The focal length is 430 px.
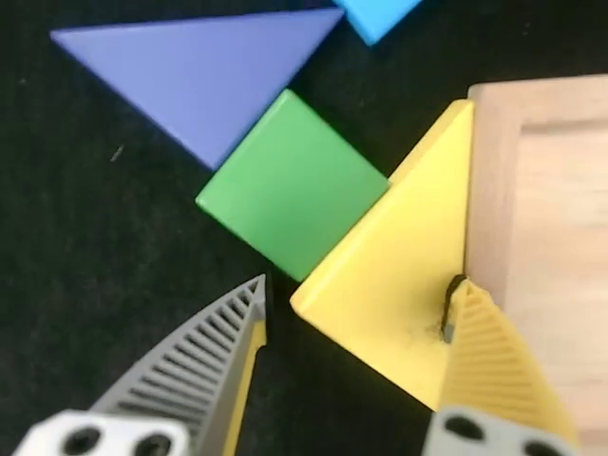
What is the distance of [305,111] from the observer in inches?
3.82

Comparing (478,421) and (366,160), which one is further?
(366,160)

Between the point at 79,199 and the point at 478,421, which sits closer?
the point at 478,421

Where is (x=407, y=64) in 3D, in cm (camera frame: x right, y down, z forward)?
(2.7, -3.8, 10.5)

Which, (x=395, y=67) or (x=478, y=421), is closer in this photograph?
(x=478, y=421)

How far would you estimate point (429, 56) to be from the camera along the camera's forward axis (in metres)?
0.105

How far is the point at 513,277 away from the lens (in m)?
0.119

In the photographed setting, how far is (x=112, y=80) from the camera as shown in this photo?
9.7 centimetres

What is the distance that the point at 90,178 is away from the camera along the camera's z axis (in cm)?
11.2

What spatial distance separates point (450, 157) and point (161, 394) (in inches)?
3.27

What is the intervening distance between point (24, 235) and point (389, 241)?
9.7 cm

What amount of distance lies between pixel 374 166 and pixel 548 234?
50mm

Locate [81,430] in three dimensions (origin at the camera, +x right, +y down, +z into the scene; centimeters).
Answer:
(-3.4, 3.3, 7.0)

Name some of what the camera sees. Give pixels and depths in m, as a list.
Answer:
- wooden tray (486, 190): 0.108 m
- purple triangle (210, 71): 0.097 m
- yellow triangle (408, 257): 0.111 m
- green square (290, 185): 0.102 m

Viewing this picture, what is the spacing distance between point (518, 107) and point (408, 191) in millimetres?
32

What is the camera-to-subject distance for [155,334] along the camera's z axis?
0.410ft

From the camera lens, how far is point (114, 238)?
11.7 centimetres

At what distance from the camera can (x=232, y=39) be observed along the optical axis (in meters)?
0.095
